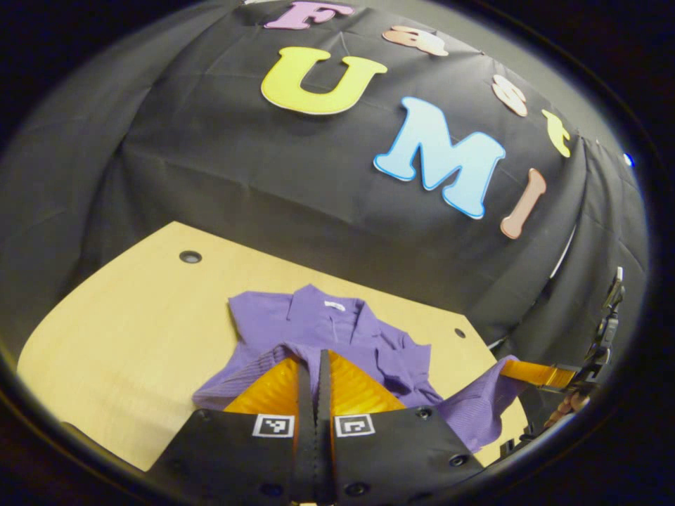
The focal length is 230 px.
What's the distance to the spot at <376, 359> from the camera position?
431mm
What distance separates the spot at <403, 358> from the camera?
464mm
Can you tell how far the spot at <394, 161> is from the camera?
614mm
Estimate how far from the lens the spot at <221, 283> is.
473mm
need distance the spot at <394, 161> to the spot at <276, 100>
436mm
